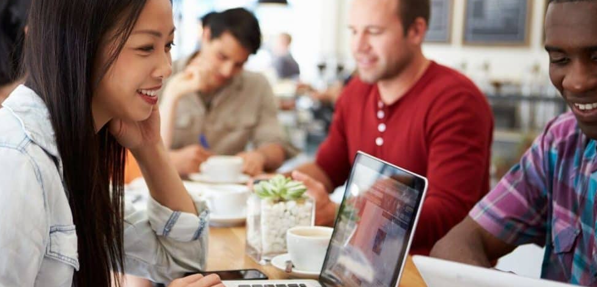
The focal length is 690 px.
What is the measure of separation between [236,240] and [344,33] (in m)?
6.81

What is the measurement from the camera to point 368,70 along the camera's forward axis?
2202 mm

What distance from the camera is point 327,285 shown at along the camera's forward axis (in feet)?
3.95

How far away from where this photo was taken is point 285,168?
6.41 m

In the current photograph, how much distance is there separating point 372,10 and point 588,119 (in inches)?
41.7

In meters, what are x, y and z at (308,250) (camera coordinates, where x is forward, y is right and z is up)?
(1.30, 0.02, -0.20)

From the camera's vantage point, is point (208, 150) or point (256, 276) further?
point (208, 150)

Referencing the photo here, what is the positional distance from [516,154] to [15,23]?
3998 mm

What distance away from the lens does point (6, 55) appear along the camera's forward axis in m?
2.31

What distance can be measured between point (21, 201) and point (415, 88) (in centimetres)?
145

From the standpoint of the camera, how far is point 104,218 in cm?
121

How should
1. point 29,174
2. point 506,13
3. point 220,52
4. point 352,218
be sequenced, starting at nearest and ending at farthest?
point 29,174, point 352,218, point 220,52, point 506,13

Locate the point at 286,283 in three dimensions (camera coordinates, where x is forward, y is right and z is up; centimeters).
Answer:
(124, -2, -25)

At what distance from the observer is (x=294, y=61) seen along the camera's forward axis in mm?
8463

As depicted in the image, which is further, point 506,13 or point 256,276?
point 506,13

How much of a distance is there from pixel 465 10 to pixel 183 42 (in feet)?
10.5

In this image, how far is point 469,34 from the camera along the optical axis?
6885 mm

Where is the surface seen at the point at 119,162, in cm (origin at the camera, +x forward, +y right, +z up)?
(132, -34, -4)

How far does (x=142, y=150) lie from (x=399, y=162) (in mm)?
966

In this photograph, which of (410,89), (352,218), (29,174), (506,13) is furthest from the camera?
(506,13)

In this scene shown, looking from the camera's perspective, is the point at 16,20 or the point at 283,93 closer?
the point at 16,20

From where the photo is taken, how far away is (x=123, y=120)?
1.29 m

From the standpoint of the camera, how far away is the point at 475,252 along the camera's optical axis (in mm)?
1422
